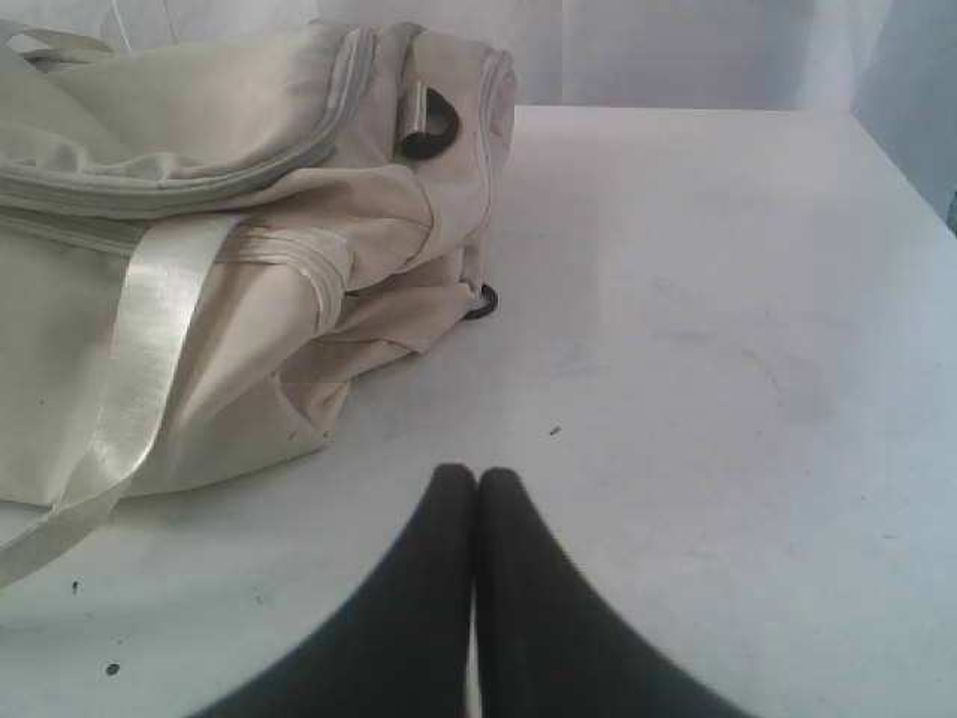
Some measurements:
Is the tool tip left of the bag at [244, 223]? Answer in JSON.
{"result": false}

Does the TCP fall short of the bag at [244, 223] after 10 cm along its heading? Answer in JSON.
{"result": true}

